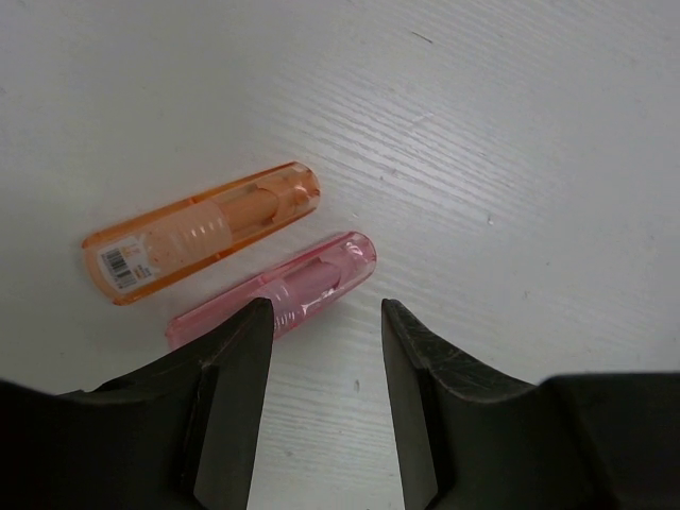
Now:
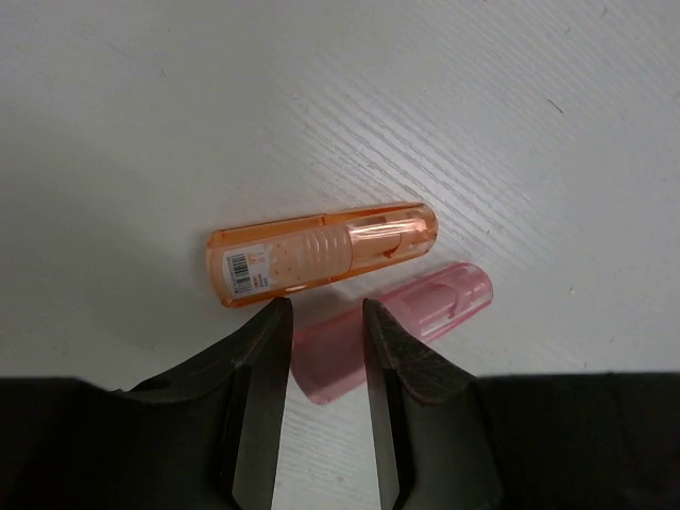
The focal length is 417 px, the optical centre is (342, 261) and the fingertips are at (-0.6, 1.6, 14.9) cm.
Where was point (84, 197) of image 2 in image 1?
out of view
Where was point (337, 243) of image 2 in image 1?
[210, 220]
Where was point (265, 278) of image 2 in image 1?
[146, 268]
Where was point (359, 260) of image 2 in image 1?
[241, 232]
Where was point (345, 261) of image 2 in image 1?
[226, 235]
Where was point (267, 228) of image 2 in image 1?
[138, 219]
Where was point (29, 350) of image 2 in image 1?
out of view
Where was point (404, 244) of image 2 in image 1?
[284, 207]
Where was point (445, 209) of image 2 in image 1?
[329, 165]
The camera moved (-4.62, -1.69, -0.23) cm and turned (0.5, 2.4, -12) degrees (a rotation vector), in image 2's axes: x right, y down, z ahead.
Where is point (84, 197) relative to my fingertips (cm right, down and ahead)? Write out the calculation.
Match in image 1: out of view, so can't triangulate
Depth by eye ≈ 13.5 cm
Right of the camera ≈ -8.5 cm
Down from the camera ≈ -2.1 cm
From the fingertips = (right, down, depth) - fingertips = (-8.5, -2.1, 13.5) - (-0.6, 1.6, 14.9) = (-7.9, -3.7, -1.4) cm
Between the fingers? no
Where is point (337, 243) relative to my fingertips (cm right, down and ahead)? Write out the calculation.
Match in image 1: (210, 220)
Lens distortion: small
With the camera's turn undone = (210, 220) rotated by (-0.5, -2.4, 12) degrees = (202, 194)
Disparity in x = 202 - 337 = -135 px
Pixels from centre = 202 - 342 = -140 px
Depth = (focal length · move right - pixels from centre · move ahead) / disparity = (417 · (-4.62) - (-140) · (-0.23)) / (-135) = (-1926.54 - 32.2) / (-135) = -1958.74 / (-135) = 14.5 cm
Right of the camera = (x - centre x) · depth / focal length = (337 - 342) · 14.5 / 417 = -0.2 cm
Down from the camera = (y - centre y) · depth / focal length = (243 - 261) · 14.5 / 417 = -0.6 cm
From the fingertips = (right, down, depth) - fingertips = (-0.2, -0.6, 14.5) - (-0.6, 1.6, 14.9) = (0.4, -2.2, -0.4) cm
Between the fingers? maybe
